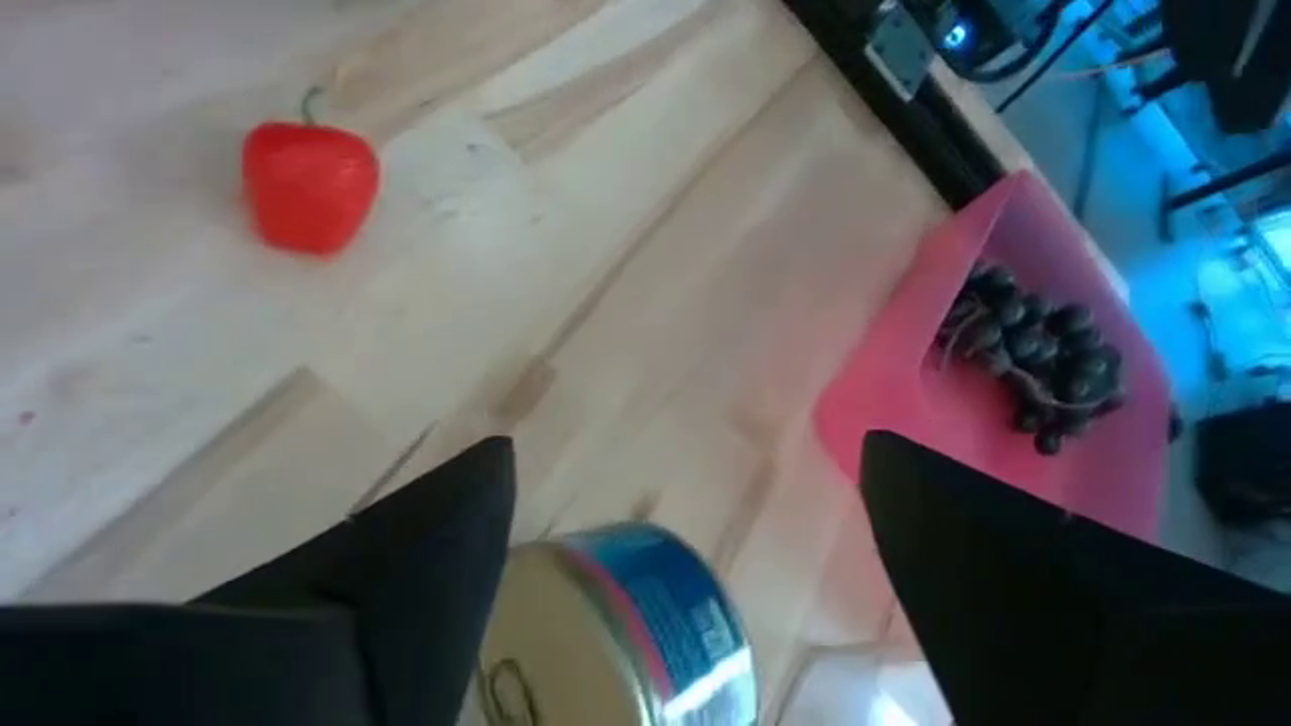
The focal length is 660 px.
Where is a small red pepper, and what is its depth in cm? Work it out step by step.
Position in the image: (309, 186)
Opposite edges: (255, 230), (355, 133)
Apparent size = √((355 − 255)² + (230 − 133)²) = 139 px
Real size ≈ 4.5 cm
Depth = focal length × real size ÷ apparent size = 660 × 4.5 ÷ 139 = 21.4 cm
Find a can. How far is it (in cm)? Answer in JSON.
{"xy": [614, 626], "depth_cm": 15.5}
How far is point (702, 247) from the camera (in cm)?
33.2
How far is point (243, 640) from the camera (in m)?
0.044
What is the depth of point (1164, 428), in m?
0.408
